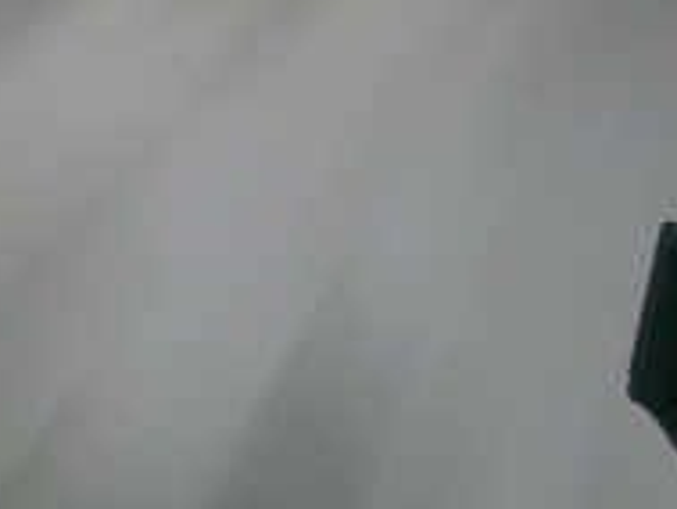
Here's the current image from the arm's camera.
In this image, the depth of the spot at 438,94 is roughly 217 millimeters.
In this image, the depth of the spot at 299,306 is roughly 166 millimeters.
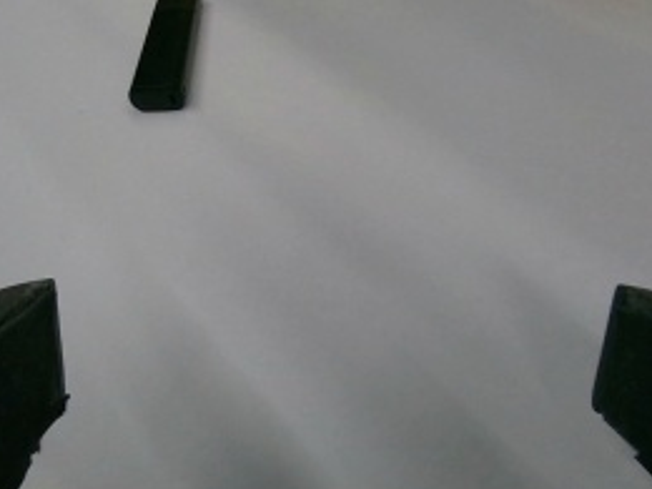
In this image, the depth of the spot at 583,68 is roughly 185 millimeters.
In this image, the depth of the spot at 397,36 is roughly 197 millimeters.
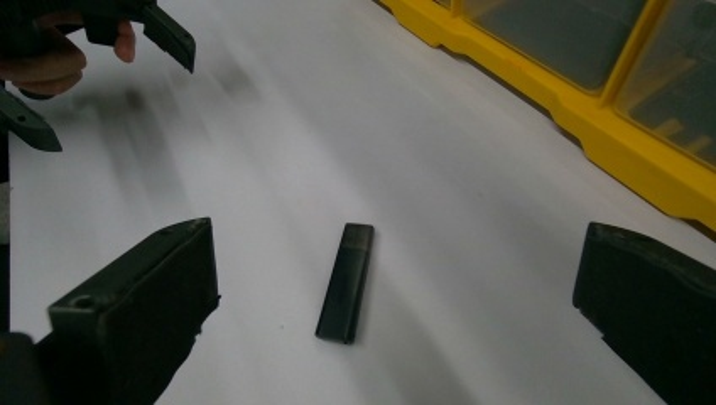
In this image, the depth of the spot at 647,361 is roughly 72 millimeters.
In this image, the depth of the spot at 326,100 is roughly 273 millimeters.
